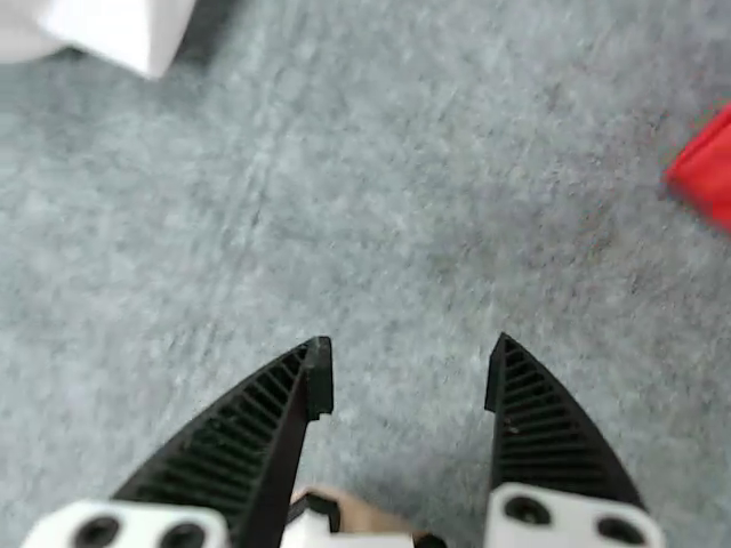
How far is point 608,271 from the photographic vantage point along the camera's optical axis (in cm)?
19.2

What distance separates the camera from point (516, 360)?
4.74 inches

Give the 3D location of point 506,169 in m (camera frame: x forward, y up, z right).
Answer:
(0.185, 0.035, 0.055)

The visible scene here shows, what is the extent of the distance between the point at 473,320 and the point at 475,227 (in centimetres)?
3.5

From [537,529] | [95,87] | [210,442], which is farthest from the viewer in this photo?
[95,87]

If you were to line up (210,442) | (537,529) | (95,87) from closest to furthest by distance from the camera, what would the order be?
1. (537,529)
2. (210,442)
3. (95,87)

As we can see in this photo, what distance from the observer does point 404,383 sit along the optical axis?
20.3 centimetres

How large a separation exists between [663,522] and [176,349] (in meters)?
0.209

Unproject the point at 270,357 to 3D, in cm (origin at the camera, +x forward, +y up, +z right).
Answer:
(20.3, -3.5, -3.2)

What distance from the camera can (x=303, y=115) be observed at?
0.183 metres

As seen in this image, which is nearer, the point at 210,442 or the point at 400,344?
the point at 210,442

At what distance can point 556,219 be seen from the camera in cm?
18.8

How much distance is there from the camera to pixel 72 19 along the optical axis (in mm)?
159

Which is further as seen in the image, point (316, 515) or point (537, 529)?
point (316, 515)

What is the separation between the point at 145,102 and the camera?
184 millimetres

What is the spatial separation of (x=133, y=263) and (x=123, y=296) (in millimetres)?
14

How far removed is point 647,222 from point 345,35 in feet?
0.410

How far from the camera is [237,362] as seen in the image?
204 mm

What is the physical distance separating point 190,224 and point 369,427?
0.105 metres

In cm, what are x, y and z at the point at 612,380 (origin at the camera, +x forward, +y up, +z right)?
(20.1, -4.3, 10.0)

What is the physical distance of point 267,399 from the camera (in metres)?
0.108

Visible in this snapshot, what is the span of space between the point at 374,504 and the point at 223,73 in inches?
6.90

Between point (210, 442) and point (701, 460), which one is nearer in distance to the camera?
point (210, 442)
